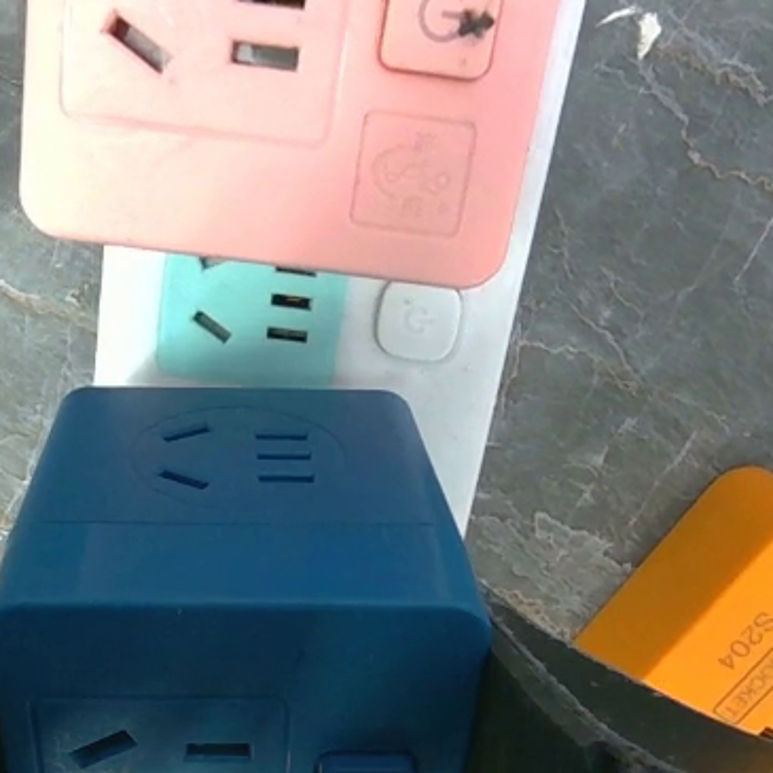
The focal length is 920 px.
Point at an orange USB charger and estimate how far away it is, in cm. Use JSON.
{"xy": [769, 623], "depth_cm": 19.0}
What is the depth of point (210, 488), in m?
0.124
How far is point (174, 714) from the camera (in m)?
0.110
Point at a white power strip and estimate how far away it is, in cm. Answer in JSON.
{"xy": [426, 337], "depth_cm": 17.3}
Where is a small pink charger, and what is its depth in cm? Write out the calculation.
Position in the image: (284, 111)
Opposite edges: (23, 111), (531, 128)
Size in the image = √((531 - 23)² + (128 - 111)²) = 508 px
Actual size ≈ 5.8 cm
Distance from the camera = focal length × actual size / size in the image = 920 × 5.8 / 508 = 10.5 cm
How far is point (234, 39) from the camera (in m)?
0.102
